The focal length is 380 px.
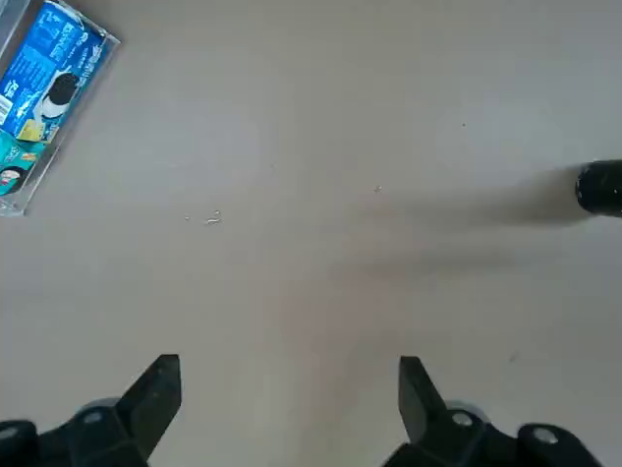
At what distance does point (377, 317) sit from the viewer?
0.628 m

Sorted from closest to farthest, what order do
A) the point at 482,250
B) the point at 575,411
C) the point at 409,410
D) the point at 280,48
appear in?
the point at 409,410 < the point at 280,48 < the point at 482,250 < the point at 575,411

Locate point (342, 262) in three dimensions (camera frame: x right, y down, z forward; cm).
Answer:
(5.1, 4.6, 61.4)

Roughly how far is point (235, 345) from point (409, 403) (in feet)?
1.789

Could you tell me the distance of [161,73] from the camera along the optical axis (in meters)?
0.569

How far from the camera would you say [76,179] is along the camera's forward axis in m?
0.591

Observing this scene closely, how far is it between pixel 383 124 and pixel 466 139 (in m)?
0.131

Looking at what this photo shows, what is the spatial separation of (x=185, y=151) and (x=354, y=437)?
0.557 m

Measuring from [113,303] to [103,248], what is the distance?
3.62 inches

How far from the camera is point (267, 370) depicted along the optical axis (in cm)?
63.9

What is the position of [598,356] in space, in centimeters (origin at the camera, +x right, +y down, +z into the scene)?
(49.4, 21.1, 64.4)

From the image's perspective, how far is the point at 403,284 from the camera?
2.037 feet

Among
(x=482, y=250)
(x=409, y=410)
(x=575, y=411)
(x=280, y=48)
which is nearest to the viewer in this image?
(x=409, y=410)

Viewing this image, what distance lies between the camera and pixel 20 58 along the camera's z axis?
508 mm

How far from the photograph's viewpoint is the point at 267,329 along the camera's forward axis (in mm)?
629

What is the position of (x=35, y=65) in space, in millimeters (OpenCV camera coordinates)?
(-367, -224, 508)

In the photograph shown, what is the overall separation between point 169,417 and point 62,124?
23.40 inches

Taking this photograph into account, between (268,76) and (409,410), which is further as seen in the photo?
(268,76)

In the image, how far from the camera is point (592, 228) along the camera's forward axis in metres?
0.612

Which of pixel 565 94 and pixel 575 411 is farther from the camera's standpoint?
pixel 575 411

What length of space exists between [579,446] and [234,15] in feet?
2.049

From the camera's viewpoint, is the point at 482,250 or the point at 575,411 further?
the point at 575,411

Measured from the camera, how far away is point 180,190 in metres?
0.594
